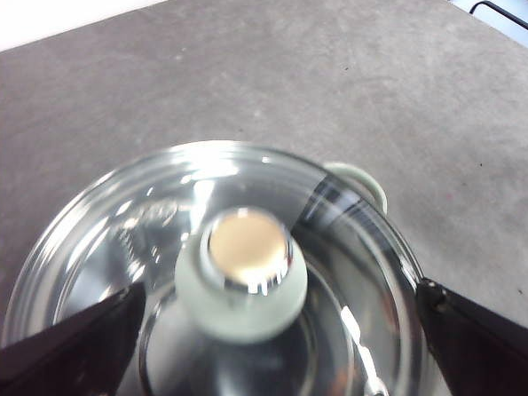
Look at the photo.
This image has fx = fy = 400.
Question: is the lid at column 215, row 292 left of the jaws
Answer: Yes.

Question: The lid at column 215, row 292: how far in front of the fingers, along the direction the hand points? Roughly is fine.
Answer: 6 cm.

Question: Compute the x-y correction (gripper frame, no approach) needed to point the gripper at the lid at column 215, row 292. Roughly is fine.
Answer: 3 cm to the left, 4 cm down.

